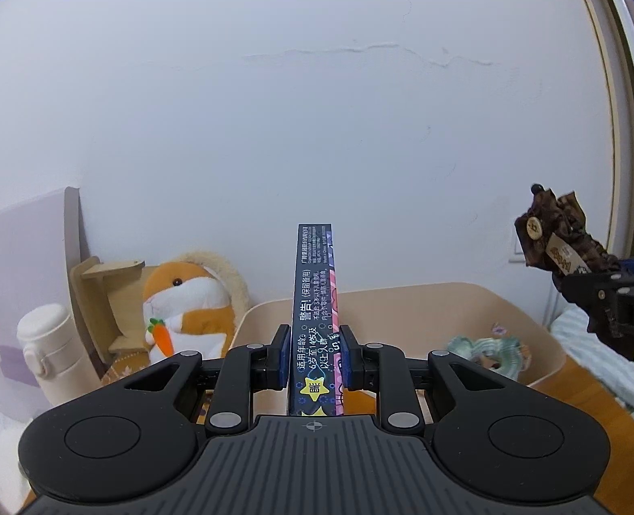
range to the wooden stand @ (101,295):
16.6 in.
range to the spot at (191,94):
15.2 in.
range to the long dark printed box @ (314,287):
6.2 in.
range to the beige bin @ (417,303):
14.3 in.
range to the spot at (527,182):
18.1 in.
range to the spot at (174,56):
14.2 in.
